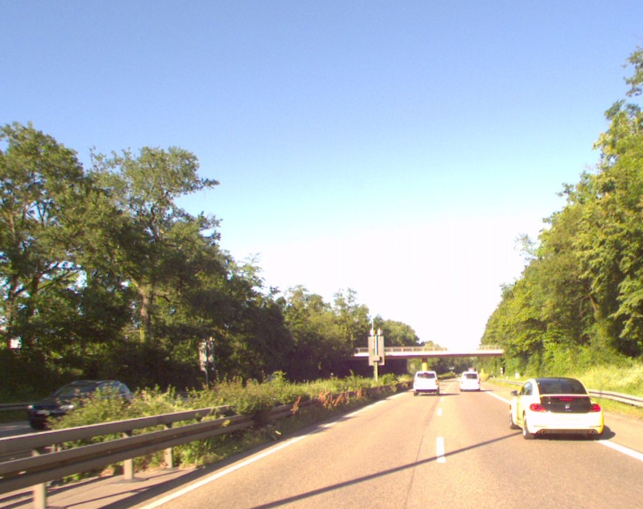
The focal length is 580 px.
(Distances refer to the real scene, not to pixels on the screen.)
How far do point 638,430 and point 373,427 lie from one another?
23.8ft

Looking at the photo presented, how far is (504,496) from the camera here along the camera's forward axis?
21.6 feet

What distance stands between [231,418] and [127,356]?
32.1m

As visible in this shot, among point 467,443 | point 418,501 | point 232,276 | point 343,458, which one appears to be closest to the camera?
point 418,501

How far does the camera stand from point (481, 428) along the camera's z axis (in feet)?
49.4

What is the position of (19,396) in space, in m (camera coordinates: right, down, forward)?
(-15.51, 7.45, 32.05)

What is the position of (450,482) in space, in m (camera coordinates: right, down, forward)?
(1.83, 3.13, 7.63)

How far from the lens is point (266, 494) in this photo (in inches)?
285

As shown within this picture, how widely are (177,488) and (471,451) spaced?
5618mm

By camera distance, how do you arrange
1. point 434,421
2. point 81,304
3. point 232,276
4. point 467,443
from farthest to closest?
point 232,276
point 81,304
point 434,421
point 467,443

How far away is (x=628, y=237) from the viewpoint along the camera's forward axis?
2843 centimetres

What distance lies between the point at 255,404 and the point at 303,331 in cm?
6277

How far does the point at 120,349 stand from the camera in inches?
1670

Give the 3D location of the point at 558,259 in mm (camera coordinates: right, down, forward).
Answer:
(15965, 215, 37876)

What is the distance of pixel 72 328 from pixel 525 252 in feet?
157

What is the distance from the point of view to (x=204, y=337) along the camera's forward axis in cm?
4612

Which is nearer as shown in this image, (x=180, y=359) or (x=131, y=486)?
(x=131, y=486)

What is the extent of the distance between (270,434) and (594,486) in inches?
329

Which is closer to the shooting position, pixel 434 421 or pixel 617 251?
pixel 434 421

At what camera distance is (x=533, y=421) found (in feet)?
38.0

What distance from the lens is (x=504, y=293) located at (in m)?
64.0

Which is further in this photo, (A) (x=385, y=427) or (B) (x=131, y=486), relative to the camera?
(A) (x=385, y=427)

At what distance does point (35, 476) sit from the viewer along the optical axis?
6.45 m
